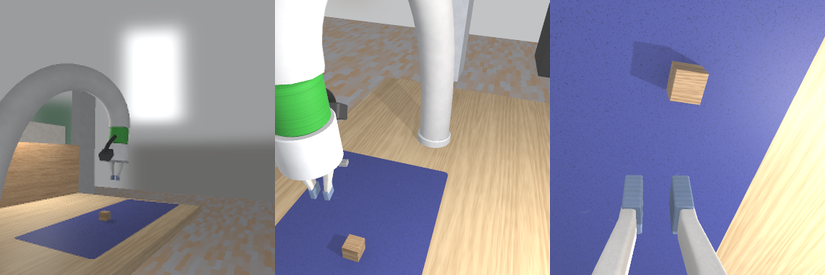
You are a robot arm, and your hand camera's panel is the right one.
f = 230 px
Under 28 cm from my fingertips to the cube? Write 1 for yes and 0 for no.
1
